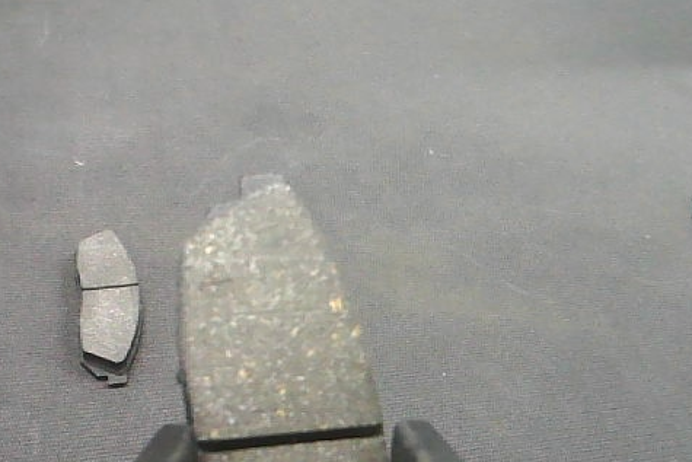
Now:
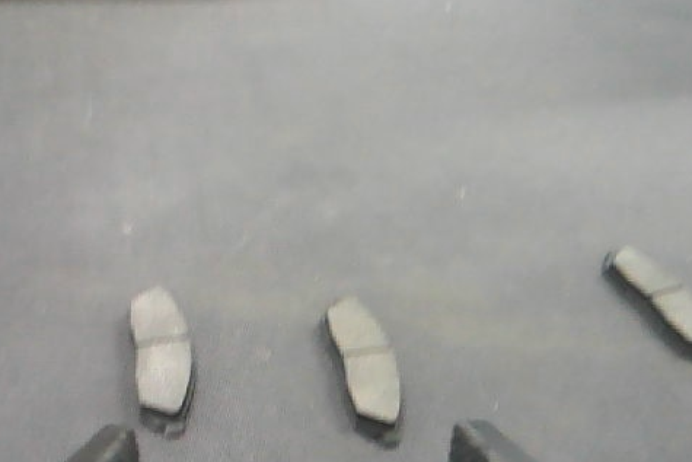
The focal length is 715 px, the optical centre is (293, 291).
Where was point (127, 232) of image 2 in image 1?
[80, 166]
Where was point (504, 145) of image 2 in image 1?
[478, 103]
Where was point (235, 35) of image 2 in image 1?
out of view
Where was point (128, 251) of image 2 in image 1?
[80, 186]
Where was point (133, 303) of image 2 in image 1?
[80, 246]
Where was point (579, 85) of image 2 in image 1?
[559, 45]
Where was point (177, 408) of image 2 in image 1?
[121, 358]
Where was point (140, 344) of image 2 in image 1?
[86, 290]
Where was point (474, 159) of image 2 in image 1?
[446, 116]
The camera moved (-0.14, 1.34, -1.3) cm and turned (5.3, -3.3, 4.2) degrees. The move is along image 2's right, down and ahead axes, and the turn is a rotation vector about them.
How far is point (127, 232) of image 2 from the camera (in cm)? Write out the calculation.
In image 1: (80, 166)
Lens distortion: small
Without the rotation = (80, 166) rotated by (-5.3, 3.3, -4.2) degrees = (120, 249)
Disparity in y = 249 - 232 = 17 px
Pixels from centre = 249 - 291 = -42 px
Depth = (focal length * move down - pixels from centre * move ahead) / disparity = (715 * 1.34 - (-42) * (-1.3)) / 17 = (958.1 - 54.6) / 17 = 903.5 / 17 = 53.1 cm
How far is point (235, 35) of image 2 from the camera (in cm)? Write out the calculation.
In image 1: out of view, so can't triangulate
Depth: about 80.5 cm
